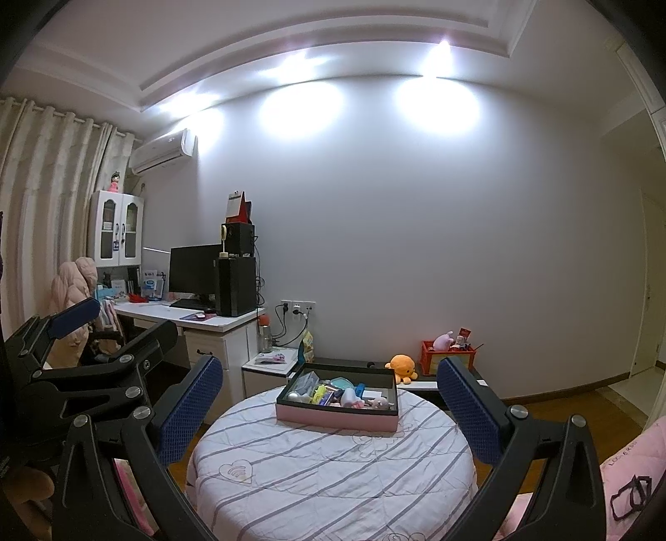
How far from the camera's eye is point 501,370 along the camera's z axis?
1.50m

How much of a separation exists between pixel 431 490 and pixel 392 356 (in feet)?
4.57

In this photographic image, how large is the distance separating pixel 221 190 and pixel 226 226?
542mm

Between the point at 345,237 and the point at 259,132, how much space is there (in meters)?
1.12

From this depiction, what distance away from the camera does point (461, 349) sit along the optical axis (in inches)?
55.92

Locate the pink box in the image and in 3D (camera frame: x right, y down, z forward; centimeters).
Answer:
(337, 418), at (2.2, 29.6, 51.6)

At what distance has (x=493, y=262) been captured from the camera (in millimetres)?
1471

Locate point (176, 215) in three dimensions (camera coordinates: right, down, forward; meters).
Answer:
(-1.355, -0.628, 1.960)

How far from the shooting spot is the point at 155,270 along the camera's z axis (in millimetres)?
2055

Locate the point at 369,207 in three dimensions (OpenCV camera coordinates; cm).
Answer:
(27.6, -51.2, 161.3)

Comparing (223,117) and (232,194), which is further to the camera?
(223,117)

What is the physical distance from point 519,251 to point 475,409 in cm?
187.0

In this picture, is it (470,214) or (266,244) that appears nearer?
(470,214)

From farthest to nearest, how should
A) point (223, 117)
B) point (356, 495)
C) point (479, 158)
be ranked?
point (223, 117), point (479, 158), point (356, 495)

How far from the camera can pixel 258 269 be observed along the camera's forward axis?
1.80 meters

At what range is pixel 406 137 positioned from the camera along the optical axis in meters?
1.51

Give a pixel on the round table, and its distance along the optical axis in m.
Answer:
(333,470), 0.377 m

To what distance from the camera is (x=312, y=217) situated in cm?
169.7

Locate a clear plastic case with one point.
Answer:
(306, 383)

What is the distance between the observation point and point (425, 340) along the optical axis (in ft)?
5.28
